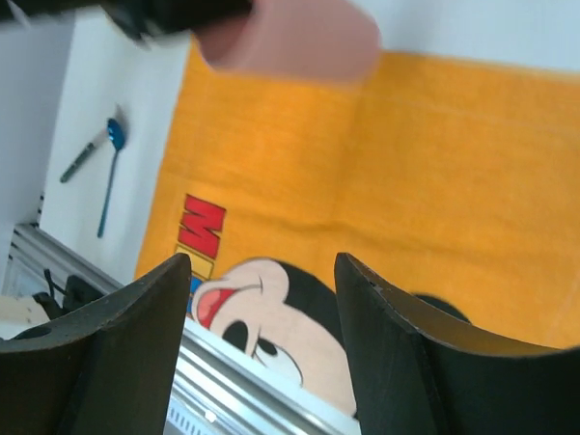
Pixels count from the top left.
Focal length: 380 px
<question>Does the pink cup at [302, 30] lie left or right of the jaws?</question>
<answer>Right.</answer>
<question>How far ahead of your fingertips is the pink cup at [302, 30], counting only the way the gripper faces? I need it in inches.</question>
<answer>6.9 inches.</answer>
